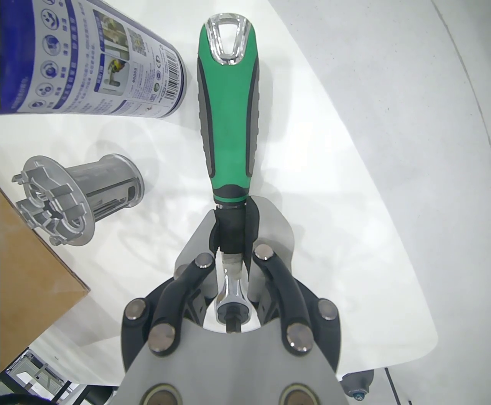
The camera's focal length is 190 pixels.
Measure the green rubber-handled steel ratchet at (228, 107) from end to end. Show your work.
Actual size ≈ 8.7 cm
Endpoints: (228, 13), (228, 204)
Apparent size = 204 - 13 = 191 px
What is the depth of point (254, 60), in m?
0.076
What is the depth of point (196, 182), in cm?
14.0
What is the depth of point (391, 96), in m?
0.094
